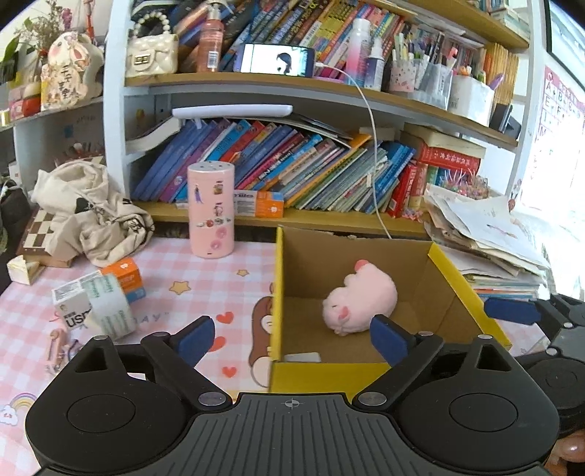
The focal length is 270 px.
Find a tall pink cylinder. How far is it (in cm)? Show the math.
Position in the image: (211, 211)
Opposite edges: (210, 161), (213, 259)
Size in the image = √((213 − 210)² + (259 − 161)²) = 98 px
True size ≈ 17.6 cm
Depth = focal length × true size / size in the image = 270 × 17.6 / 98 = 48.5 cm
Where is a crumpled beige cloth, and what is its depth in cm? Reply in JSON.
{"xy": [91, 216], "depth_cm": 41.5}
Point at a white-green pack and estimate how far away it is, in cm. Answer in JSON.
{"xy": [110, 308], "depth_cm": 26.4}
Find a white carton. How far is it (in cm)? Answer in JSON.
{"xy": [71, 311], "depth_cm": 28.4}
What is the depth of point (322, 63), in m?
0.447
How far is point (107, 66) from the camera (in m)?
0.338
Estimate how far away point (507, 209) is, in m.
0.565
